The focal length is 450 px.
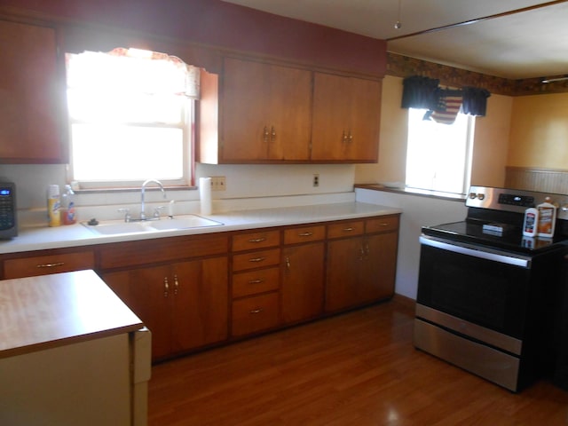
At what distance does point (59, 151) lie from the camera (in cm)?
252

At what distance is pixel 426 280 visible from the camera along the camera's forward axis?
2955 mm

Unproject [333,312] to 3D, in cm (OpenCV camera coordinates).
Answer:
(39, 79, 355)

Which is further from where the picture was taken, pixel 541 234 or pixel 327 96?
pixel 327 96

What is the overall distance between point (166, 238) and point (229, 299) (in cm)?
63

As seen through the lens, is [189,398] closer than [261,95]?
Yes

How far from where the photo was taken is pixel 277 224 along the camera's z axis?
3092 millimetres

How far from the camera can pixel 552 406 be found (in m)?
2.45

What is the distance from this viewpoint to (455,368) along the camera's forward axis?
2.83 metres

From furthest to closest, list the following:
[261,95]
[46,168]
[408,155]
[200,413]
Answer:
1. [408,155]
2. [261,95]
3. [46,168]
4. [200,413]

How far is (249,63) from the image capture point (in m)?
3.15

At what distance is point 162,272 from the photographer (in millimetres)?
2648

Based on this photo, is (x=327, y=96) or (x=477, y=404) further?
(x=327, y=96)

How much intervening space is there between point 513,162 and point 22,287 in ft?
19.9

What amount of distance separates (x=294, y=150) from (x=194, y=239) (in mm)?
1160

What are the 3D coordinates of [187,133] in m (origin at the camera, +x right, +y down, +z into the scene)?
(-0.72, -0.59, 3.33)

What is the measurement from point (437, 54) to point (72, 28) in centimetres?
346

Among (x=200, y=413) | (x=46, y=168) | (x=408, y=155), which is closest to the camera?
(x=200, y=413)

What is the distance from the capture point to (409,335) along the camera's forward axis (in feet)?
10.8

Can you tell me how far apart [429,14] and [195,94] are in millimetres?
1783

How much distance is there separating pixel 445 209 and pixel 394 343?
1143 millimetres

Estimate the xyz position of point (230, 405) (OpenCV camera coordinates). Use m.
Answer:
(-0.29, 1.02, 2.38)

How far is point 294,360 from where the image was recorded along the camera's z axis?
2863 mm
